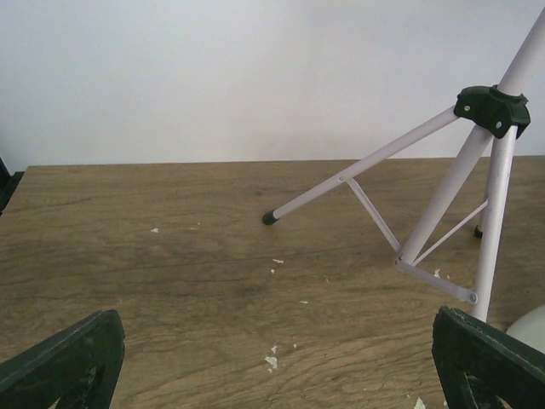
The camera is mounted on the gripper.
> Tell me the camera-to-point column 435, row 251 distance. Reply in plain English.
Somewhere near 51.9 cm.
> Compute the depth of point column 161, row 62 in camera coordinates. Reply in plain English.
The camera is 48.8 cm from point column 161, row 62.
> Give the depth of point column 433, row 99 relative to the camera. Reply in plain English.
I'd estimate 62.1 cm.
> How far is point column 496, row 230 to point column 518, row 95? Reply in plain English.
Looks like 11.5 cm.
